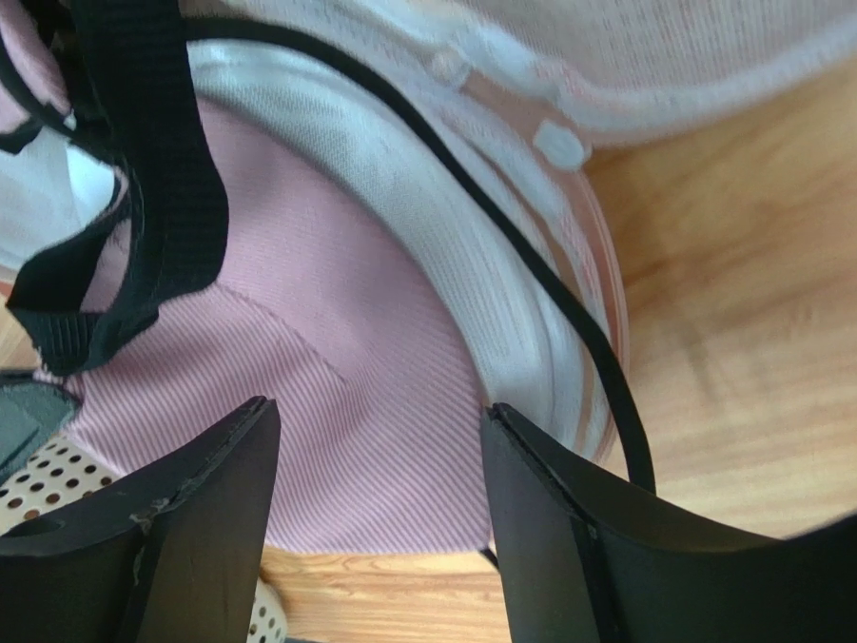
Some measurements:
Left or right of the claw is the pink fabric at [321, 331]? Format: JSON
Answer: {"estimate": "left"}
In this image, how far are the gripper's fingertips from the bag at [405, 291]? Report lengths in centimeters. Round it. Format: JSON
Answer: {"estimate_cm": 3}
Tell me whether the jaws would still fall short of the pink fabric at [321, 331] once pushed 1 centimetre along their axis. Format: JSON
Answer: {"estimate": true}
